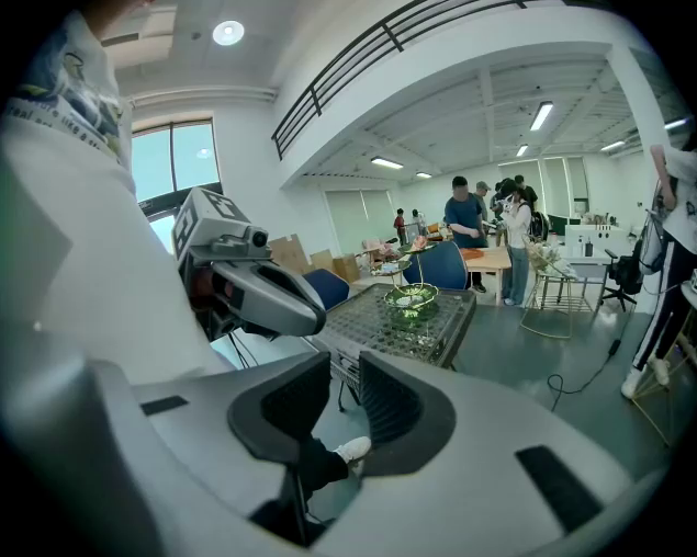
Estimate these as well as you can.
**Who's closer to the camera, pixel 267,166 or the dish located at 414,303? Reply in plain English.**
Comparing how far pixel 267,166 and the dish located at 414,303 are from the camera, the nearer is the dish located at 414,303.

